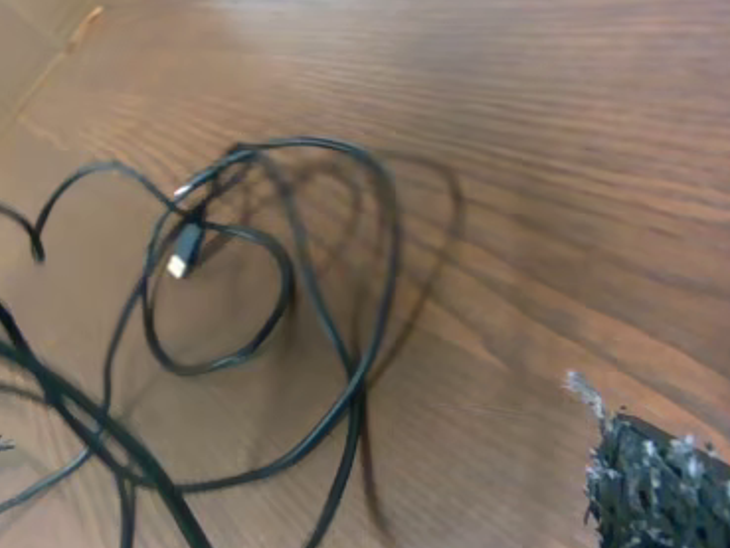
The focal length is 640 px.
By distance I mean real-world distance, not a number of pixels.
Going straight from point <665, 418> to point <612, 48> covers 17.0 centimetres.
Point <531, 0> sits 35.0 centimetres from the camera.
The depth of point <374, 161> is 35.1 centimetres.
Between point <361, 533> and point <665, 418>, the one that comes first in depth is point <665, 418>.
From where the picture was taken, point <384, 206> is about 32.9 centimetres away.
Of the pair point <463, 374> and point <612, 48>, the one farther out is point <612, 48>.
